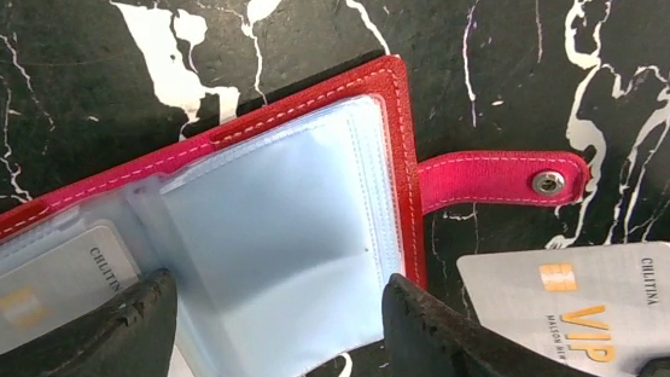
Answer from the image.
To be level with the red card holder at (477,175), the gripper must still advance 1.7 inches.
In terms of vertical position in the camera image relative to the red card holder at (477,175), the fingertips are further down.
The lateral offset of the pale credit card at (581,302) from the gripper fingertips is 3.4 inches right.
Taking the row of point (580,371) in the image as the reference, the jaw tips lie above it.
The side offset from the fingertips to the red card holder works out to 2.7 inches right.
